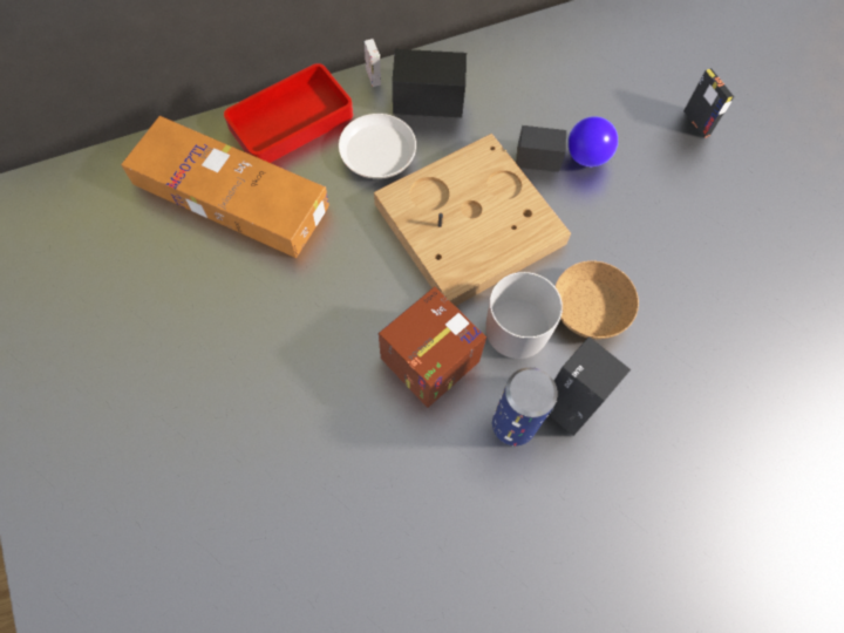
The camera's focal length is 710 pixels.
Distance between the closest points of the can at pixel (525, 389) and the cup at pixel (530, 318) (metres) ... 0.06
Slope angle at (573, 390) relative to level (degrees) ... 90
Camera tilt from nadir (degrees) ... 24
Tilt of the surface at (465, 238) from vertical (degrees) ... 90
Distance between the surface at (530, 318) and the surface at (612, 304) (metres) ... 0.11
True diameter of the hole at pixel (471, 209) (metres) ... 0.03
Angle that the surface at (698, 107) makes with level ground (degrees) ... 90
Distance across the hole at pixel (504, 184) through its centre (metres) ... 0.05
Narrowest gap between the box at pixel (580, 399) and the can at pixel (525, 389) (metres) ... 0.01
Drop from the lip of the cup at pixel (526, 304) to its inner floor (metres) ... 0.07
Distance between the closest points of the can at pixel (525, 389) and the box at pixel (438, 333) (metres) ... 0.06
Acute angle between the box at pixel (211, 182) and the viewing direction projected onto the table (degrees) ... 67
